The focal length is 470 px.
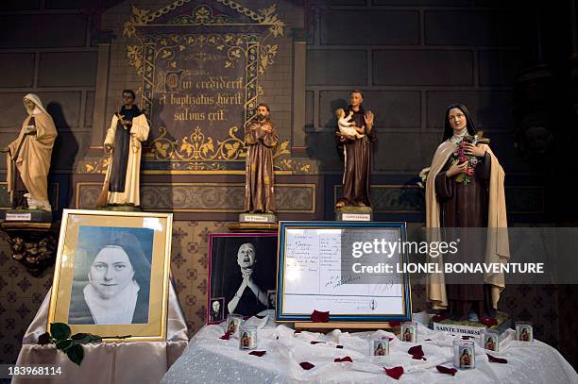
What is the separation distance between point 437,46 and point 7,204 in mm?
5005

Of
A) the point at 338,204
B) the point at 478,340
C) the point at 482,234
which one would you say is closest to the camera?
the point at 478,340

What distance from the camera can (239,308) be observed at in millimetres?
3369

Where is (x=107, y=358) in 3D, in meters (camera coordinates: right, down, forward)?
(-1.22, 1.12, 3.14)

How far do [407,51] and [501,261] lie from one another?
9.24ft

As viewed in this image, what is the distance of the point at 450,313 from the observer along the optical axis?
333 cm

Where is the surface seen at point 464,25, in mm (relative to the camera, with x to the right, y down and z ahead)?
(1951, -1862, 5203)

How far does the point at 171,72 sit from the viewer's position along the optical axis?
5219mm

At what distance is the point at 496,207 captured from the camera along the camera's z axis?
3.28 meters

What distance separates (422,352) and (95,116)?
4.29 meters

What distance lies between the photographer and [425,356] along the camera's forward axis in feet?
7.84

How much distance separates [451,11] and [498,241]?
10.3 ft

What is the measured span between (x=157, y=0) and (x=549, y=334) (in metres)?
5.51

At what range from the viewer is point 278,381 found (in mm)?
2049

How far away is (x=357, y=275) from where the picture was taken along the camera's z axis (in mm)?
3102

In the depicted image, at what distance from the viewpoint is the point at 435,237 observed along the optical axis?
3439 mm

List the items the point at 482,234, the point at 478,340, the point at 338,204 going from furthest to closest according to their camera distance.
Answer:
the point at 338,204
the point at 482,234
the point at 478,340

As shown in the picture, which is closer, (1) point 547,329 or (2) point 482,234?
(2) point 482,234

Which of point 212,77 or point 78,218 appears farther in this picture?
point 212,77

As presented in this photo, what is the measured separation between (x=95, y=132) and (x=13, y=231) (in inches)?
51.6

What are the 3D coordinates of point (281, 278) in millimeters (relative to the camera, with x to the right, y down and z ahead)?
(-47, 575, 3094)

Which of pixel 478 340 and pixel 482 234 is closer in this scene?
pixel 478 340

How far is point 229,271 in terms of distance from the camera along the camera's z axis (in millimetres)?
3449
